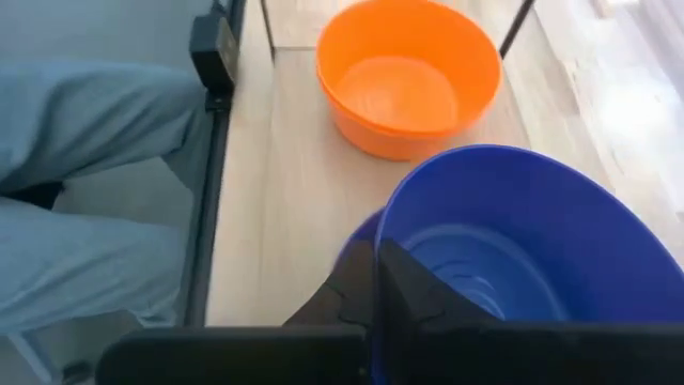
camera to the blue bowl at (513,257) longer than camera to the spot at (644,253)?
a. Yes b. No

a

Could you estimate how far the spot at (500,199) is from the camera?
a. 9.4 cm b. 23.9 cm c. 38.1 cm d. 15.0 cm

d

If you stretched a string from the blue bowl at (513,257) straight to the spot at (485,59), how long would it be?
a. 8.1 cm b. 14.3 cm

b

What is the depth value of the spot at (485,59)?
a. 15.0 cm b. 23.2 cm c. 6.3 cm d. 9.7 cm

b

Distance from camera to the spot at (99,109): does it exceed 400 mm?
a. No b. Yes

b

